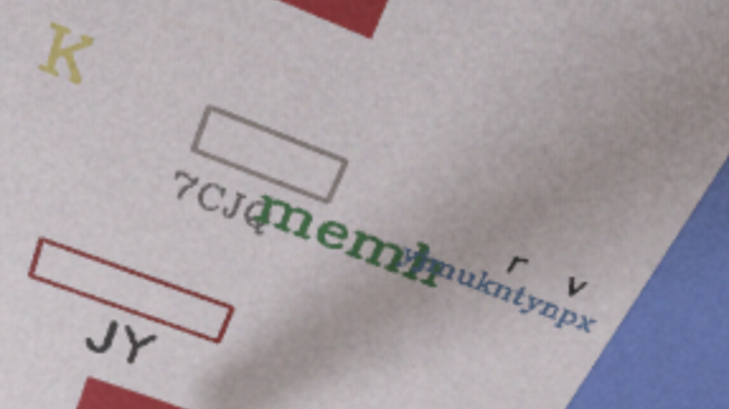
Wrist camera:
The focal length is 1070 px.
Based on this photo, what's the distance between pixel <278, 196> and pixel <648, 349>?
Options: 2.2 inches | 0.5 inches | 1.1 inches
2.2 inches
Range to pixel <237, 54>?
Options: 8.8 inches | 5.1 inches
5.1 inches
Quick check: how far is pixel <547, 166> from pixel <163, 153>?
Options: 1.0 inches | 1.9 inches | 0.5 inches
1.9 inches
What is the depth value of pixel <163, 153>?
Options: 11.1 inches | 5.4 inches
5.4 inches
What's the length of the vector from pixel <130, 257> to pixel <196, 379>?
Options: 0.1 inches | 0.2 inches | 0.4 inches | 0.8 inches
0.8 inches
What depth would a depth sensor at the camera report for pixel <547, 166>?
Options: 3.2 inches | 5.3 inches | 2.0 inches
5.3 inches
